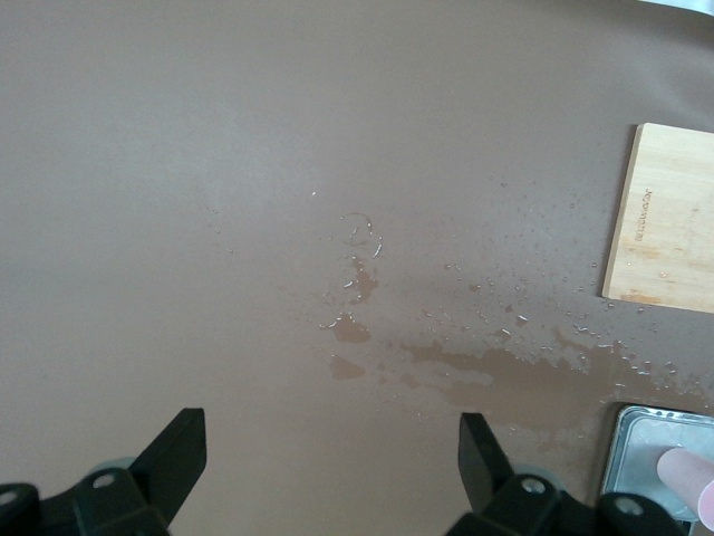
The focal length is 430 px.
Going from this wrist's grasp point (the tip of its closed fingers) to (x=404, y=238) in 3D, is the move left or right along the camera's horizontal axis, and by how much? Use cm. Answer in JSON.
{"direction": "right", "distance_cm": 7.0}

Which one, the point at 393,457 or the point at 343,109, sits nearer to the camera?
the point at 343,109

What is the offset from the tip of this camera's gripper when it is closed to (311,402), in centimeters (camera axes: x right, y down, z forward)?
(-5.9, 12.2, 45.1)

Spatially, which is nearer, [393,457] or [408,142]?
[408,142]

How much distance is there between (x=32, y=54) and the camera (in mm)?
550

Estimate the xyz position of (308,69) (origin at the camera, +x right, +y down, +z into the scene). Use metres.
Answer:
(-0.068, -0.265, 0.563)

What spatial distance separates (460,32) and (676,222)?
39.2cm

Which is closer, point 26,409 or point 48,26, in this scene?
point 48,26

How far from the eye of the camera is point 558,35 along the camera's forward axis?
56.8 centimetres

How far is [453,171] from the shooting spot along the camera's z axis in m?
0.584

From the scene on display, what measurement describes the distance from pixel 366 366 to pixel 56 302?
0.436 metres

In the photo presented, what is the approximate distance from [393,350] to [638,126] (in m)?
0.453

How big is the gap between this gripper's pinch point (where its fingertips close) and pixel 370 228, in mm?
443

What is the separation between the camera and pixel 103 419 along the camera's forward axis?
1.995 feet

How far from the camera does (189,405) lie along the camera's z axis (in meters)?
0.610

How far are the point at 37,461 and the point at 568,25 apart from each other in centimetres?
94.9

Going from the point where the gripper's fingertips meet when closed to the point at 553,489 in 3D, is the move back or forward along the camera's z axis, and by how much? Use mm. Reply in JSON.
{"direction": "back", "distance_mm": 60}

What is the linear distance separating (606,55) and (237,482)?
78.6cm

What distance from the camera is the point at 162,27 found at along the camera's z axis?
0.552 metres

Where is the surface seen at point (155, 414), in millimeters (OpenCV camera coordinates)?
(-291, 202, 610)

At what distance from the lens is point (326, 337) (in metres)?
0.605

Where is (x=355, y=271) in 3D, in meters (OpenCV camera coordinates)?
(-0.007, -0.001, 0.596)

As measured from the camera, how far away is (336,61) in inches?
22.17

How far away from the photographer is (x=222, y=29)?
0.554 meters

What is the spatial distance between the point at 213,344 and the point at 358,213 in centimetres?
27.1
